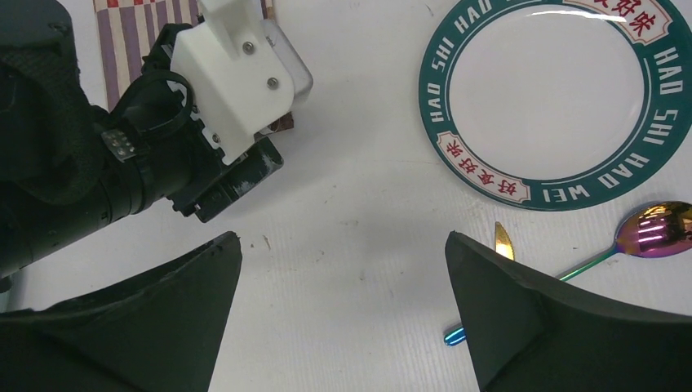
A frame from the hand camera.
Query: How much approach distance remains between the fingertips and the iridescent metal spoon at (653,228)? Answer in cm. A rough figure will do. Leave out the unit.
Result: 7
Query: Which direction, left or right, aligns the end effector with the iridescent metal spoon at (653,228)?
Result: right
